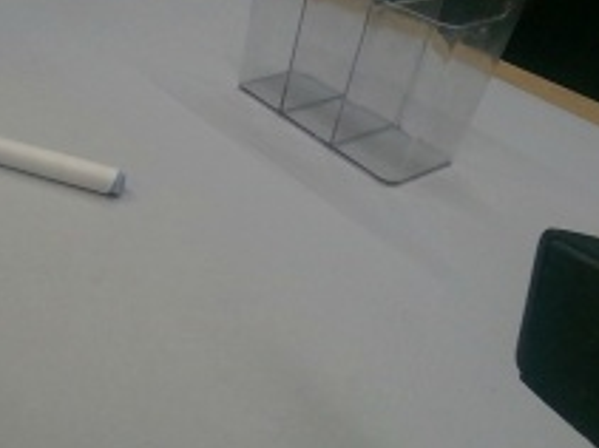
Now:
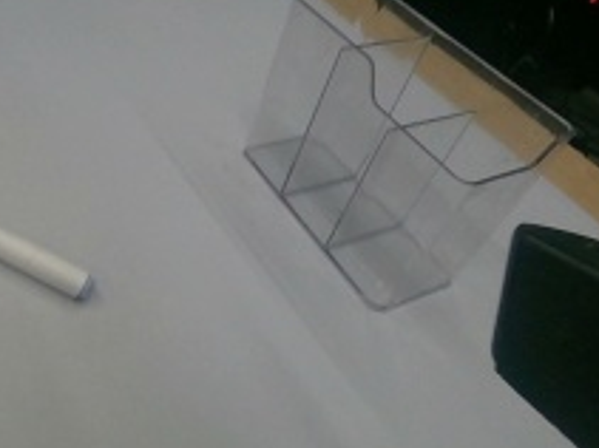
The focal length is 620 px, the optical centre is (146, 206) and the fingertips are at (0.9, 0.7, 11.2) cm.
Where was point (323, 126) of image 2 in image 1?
[304, 60]
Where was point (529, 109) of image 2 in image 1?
out of view
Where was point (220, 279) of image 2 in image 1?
[238, 175]
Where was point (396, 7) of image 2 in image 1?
out of view
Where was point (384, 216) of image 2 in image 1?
[377, 120]
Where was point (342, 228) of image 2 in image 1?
[341, 129]
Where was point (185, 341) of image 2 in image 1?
[218, 220]
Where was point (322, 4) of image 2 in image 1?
out of view
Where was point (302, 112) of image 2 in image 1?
[283, 51]
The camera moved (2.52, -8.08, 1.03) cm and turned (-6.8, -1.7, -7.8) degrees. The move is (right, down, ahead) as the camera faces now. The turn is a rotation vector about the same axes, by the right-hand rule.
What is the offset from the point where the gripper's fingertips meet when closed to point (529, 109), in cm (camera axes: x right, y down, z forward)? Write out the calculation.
In image 1: out of view, so can't triangulate
Depth ≈ 26.7 cm
Right of the camera ≈ 16.7 cm
Down from the camera ≈ -4.2 cm
Offset = (right, down, depth) − fingertips = (16.7, -4.2, 26.7) − (0.9, 0.7, 11.2) = (15.8, -4.9, 15.5) cm
Between the fingers? no
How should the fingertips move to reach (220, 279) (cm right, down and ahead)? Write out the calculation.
In image 1: (238, 175)
Lens distortion: small
Corrected for the turn = (238, 175) rotated by (6.8, 1.7, 7.8) degrees = (267, 115)
Shift in y = 115 − 279 = -164 px
Pixels from centre = 115 − 206 = -91 px
Depth = (focal length × move down − pixels from centre × move ahead) / shift = (620 × (-8.08) − (-91) × 1.03) / (-164) = (-5009.6 − (-93.73)) / (-164) = -4915.87 / (-164) = 30.0 cm
Right of the camera = (x − centre x) × depth / focal length = (220 − 146) × 30.0 / 620 = 3.6 cm
Down from the camera = (y − centre y) × depth / focal length = (279 − 206) × 30.0 / 620 = 3.5 cm
Offset = (right, down, depth) − fingertips = (3.6, 3.5, 30.0) − (0.9, 0.7, 11.2) = (2.7, 2.8, 18.8) cm
Between the fingers? no
